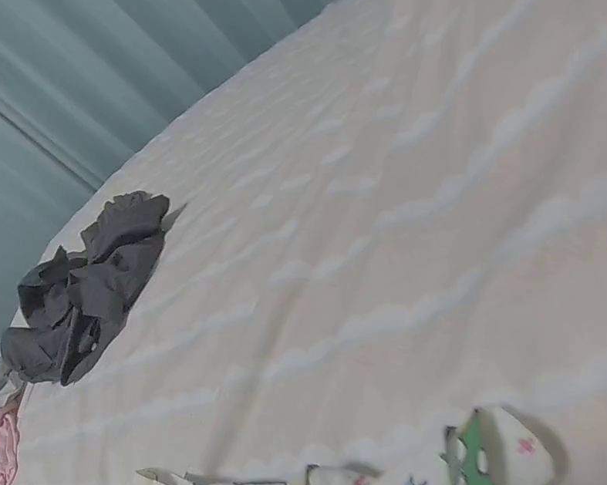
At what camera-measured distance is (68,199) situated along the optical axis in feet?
5.596

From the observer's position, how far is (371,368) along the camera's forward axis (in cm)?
22.6

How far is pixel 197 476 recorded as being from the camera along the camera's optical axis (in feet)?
0.849

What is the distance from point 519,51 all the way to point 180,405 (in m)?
0.374

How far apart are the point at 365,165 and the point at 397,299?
15.9 centimetres

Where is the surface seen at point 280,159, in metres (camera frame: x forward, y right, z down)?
(0.517, -0.030, -0.104)

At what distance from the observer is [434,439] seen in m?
0.171

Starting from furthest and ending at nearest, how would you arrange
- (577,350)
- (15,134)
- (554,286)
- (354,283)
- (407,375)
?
(15,134) > (354,283) > (407,375) > (554,286) > (577,350)

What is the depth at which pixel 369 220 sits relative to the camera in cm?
30.8

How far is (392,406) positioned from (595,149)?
0.576 feet

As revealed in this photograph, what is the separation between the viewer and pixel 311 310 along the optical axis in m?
0.292

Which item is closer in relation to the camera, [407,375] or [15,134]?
[407,375]

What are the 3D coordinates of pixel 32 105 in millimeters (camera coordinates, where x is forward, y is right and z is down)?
(1431, -1041, -576)

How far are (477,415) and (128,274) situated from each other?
0.514 metres

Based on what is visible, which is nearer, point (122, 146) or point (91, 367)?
point (91, 367)

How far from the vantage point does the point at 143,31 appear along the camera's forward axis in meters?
1.303

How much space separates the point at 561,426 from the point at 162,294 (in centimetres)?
46.4

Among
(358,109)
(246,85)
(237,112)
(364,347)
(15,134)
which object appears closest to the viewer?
(364,347)

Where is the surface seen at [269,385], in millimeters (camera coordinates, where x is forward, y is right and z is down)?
(271, -26, 100)

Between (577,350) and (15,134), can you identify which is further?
(15,134)

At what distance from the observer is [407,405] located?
0.194m

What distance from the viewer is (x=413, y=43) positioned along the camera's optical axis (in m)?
0.416

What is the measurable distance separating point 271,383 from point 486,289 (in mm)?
161
